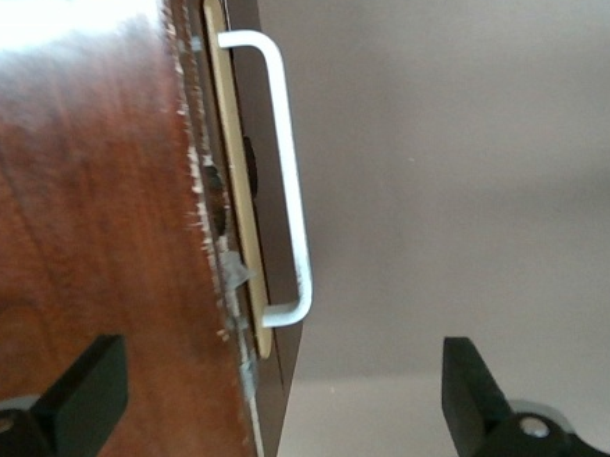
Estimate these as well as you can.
**I'm aiming for the white U-shaped bar handle: left or right from here?**
left

**would 6 centimeters of forward travel leave the gripper short of the white U-shaped bar handle**
yes

